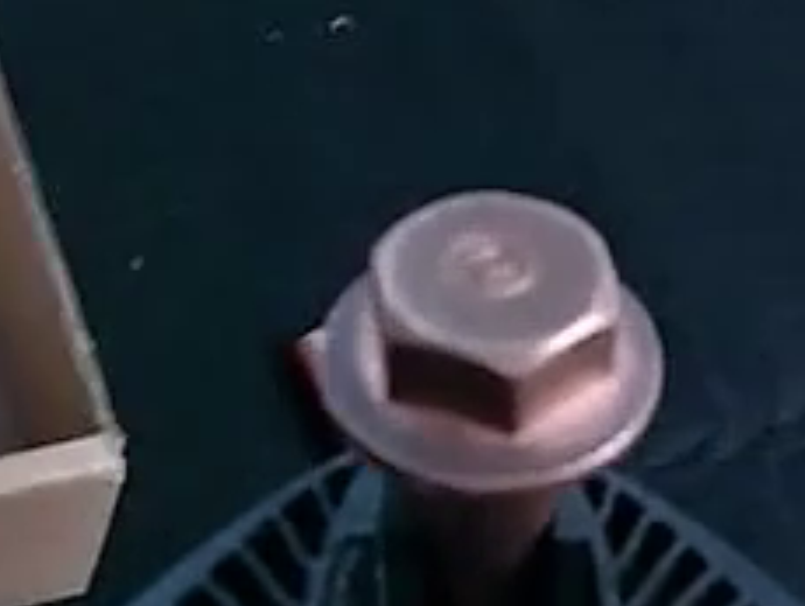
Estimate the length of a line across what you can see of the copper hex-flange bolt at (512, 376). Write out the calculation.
Actual span ≈ 2.0 cm
Opposite edges: (380, 244), (603, 467)
Span in the image = √((603 − 380)² + (467 − 244)²) = 315 px
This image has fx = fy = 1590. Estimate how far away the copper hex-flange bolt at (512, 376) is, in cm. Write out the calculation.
Distance = focal length × actual span ÷ span in the image = 1590 × 2.0 ÷ 315 = 10.1 cm
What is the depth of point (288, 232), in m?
0.365
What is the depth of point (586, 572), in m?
0.108
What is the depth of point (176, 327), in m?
0.338
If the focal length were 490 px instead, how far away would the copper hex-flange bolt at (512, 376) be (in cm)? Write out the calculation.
Distance = focal length × actual span ÷ span in the image = 490 × 2.0 ÷ 315 = 3.1 cm
